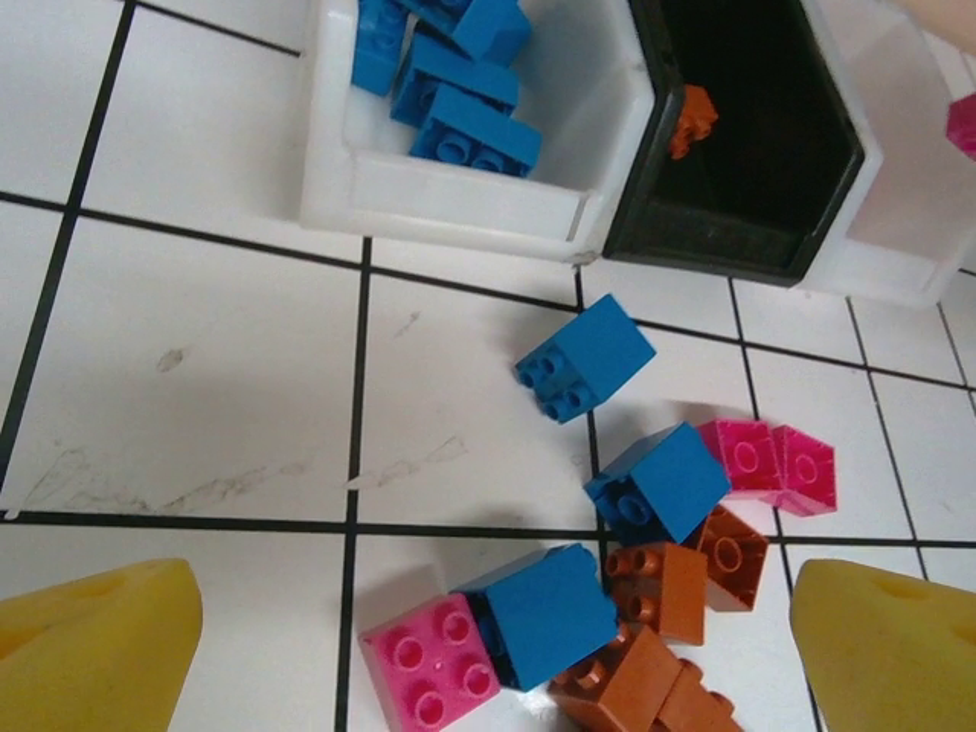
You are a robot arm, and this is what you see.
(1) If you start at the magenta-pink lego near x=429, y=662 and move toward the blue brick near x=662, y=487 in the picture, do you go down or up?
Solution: Up
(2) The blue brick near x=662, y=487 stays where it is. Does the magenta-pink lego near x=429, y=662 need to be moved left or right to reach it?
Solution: Right
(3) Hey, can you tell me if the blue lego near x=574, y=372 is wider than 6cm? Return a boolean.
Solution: False
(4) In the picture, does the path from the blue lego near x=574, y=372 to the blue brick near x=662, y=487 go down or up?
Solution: Down
